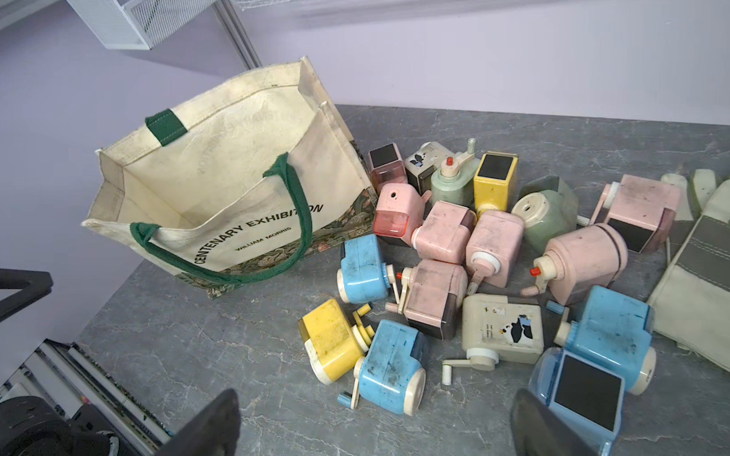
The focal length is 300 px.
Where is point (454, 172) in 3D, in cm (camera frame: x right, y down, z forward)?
(13.2, -7.6, 44.4)

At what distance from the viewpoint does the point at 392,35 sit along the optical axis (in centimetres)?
62.6

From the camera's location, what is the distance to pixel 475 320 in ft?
1.14

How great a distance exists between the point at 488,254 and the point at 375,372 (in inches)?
7.26

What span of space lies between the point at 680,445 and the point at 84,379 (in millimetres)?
799

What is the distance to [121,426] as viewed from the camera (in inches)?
17.19

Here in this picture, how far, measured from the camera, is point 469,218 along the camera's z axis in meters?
0.41

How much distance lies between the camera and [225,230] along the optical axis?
34.9 centimetres

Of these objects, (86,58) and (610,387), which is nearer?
(610,387)

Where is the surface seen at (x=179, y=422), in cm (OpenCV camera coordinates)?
(-25.8, 25.3, 41.7)

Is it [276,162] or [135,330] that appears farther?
[135,330]

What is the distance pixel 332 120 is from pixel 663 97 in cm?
51.0

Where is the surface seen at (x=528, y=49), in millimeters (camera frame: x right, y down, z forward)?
(277, -280, 515)

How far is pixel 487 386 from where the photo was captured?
1.118ft

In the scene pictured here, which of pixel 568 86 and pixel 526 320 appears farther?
pixel 568 86

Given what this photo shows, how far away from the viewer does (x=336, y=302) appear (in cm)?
41.3

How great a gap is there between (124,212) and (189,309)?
0.693ft

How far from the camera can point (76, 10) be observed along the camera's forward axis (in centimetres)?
51.5

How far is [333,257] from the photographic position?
51.0 centimetres

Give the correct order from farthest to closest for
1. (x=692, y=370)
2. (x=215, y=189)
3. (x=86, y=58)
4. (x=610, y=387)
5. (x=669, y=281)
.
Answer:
(x=86, y=58)
(x=215, y=189)
(x=669, y=281)
(x=692, y=370)
(x=610, y=387)

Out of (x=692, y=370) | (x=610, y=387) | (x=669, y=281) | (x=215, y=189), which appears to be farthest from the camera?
(x=215, y=189)

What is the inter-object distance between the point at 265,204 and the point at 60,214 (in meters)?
0.51

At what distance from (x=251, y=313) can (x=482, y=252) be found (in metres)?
0.36
